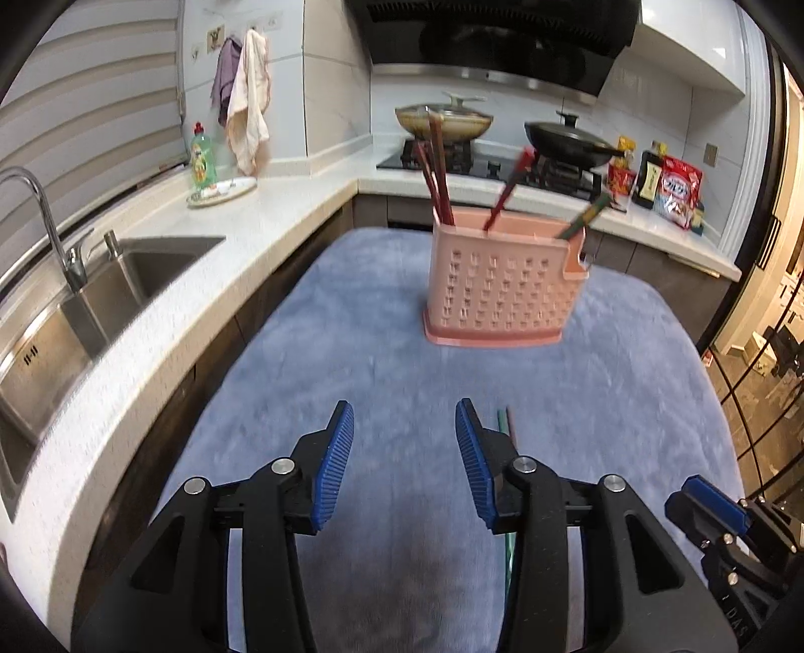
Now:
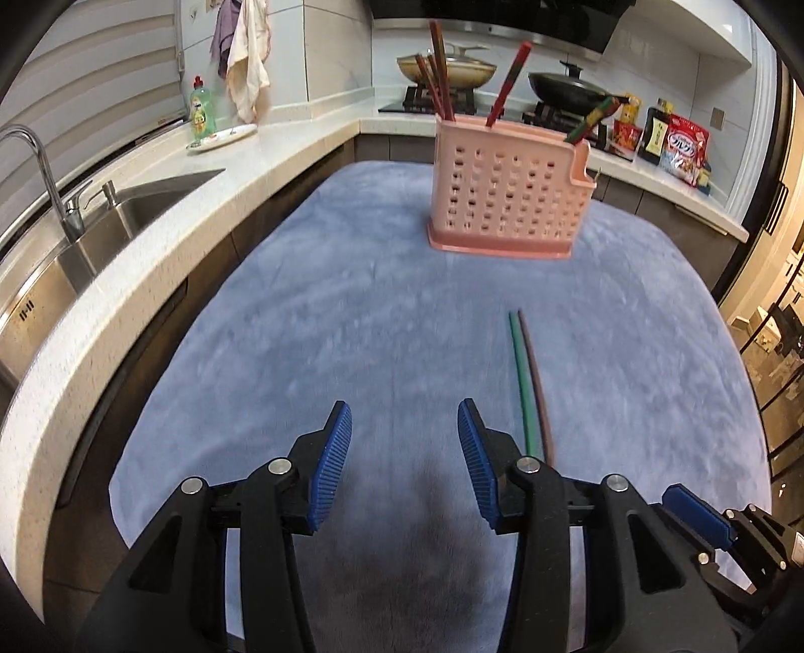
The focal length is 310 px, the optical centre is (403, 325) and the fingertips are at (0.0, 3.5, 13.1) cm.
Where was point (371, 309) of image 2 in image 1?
[371, 410]
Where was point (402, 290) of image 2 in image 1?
[399, 390]
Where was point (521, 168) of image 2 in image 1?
[515, 268]
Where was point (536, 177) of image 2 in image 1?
[529, 275]
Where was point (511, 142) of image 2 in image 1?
[506, 246]
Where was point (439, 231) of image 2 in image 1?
[435, 327]
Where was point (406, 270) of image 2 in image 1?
[403, 369]
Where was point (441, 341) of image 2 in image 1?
[435, 442]
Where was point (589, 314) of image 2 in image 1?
[574, 403]
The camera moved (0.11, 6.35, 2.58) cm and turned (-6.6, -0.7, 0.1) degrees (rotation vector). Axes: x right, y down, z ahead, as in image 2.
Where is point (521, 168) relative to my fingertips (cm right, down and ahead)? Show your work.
Match in image 1: (515, 268)
Lens distortion: too large to triangulate
Depth: about 26.0 cm
Right of the camera: about 11.7 cm
Down from the camera: about -15.5 cm
Offset = (right, down, depth) - fingertips = (11.7, -15.5, 26.0) - (0.0, 3.5, 13.1) = (11.7, -19.0, 12.9) cm
Between the fingers? no
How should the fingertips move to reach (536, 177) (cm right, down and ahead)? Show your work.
Match in image 1: (529, 275)
Lens distortion: too large to triangulate
Depth: about 26.6 cm
Right of the camera: about 13.5 cm
Down from the camera: about -15.0 cm
Offset = (right, down, depth) - fingertips = (13.5, -15.0, 26.6) - (0.0, 3.5, 13.1) = (13.5, -18.5, 13.5) cm
Between the fingers? no
